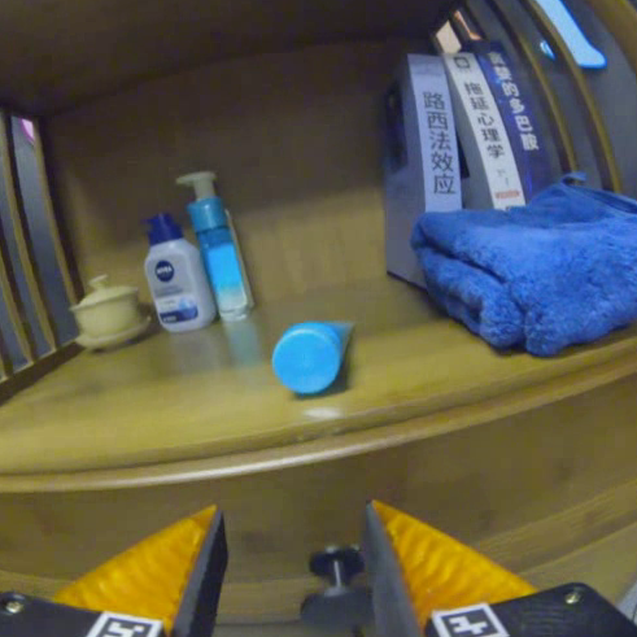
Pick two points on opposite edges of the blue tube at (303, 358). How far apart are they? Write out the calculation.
Physical span ≈ 3.4 cm
Endpoints: (271, 355), (346, 362)
Apparent span = √((346 − 271)² + (362 − 355)²) = 75 px
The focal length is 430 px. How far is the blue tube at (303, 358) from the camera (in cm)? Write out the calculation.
Depth = focal length × physical span ÷ apparent span = 430 × 3.4 ÷ 75 = 19.5 cm
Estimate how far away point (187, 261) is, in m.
0.41
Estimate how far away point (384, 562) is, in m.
0.10
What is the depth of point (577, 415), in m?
0.16
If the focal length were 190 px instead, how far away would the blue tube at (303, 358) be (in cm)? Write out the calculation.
Depth = focal length × physical span ÷ apparent span = 190 × 3.4 ÷ 75 = 8.6 cm
